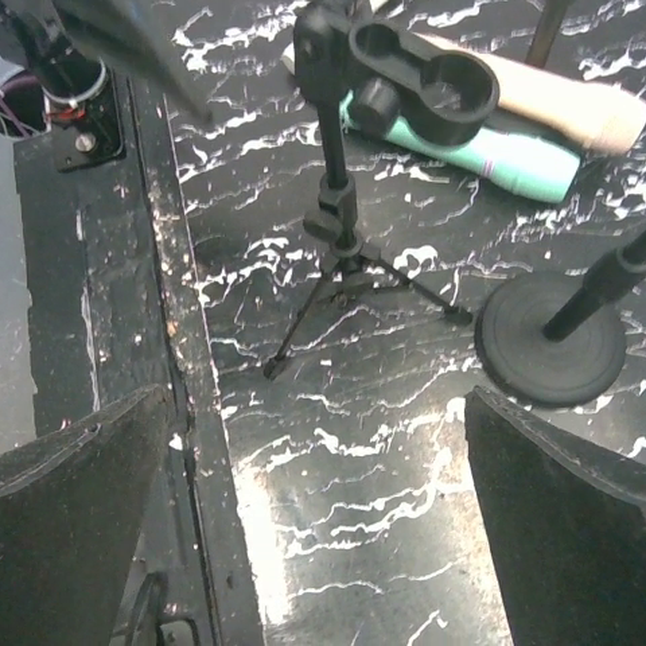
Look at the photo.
Between the teal-green microphone and the tripod stand seen at <334, 59>, the end effector is closest to the tripod stand.
